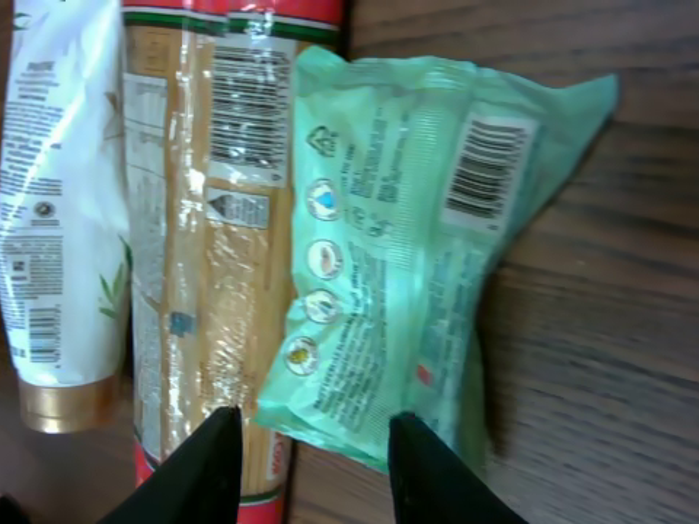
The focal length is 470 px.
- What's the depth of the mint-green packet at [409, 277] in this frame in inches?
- By my estimate, the mint-green packet at [409, 277] is 5.0 in from the camera.
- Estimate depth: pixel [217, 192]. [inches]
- In camera coordinates, pixel [217, 192] has a depth of 6.0 in.
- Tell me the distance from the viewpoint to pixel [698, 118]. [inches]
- By my estimate, pixel [698, 118] is 4.5 in from the camera.
